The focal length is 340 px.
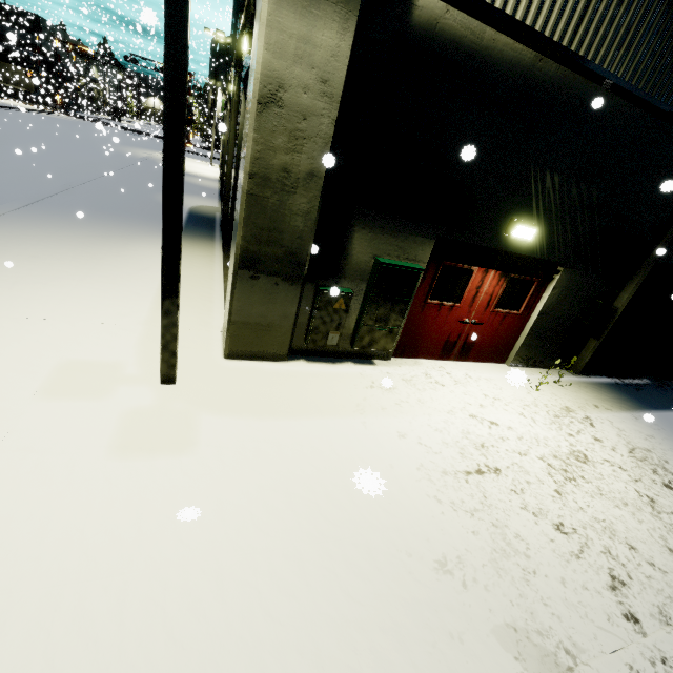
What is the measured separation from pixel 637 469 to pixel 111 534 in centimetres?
691

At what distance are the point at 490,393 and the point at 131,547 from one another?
18.7 feet

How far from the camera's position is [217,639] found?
2254mm

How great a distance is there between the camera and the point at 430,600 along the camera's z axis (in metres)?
2.80

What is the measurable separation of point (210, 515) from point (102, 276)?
5651 millimetres

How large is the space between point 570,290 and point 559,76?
3819mm

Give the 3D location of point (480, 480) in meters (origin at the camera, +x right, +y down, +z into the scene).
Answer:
(1.78, 1.78, 4.16)

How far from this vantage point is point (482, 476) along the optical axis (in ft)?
13.9

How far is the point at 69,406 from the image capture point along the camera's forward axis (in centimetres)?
363

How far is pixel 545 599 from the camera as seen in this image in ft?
9.96

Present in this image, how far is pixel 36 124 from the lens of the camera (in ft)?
95.2

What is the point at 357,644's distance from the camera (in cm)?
242

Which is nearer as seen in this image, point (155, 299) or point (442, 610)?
point (442, 610)

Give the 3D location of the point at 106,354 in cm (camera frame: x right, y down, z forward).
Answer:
(-308, 25, 452)

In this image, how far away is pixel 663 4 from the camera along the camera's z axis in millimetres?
4539

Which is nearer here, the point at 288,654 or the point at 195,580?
the point at 288,654

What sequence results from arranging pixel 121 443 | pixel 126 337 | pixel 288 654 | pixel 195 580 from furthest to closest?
pixel 126 337 > pixel 121 443 > pixel 195 580 > pixel 288 654

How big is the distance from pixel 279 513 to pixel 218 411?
4.97 ft

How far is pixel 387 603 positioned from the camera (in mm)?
2707

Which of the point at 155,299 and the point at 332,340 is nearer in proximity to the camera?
the point at 332,340

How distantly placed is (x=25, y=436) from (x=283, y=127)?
411 cm

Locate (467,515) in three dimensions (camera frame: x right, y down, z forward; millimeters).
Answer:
(1416, 1939, 3639)

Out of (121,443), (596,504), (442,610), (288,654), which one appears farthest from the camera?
(596,504)
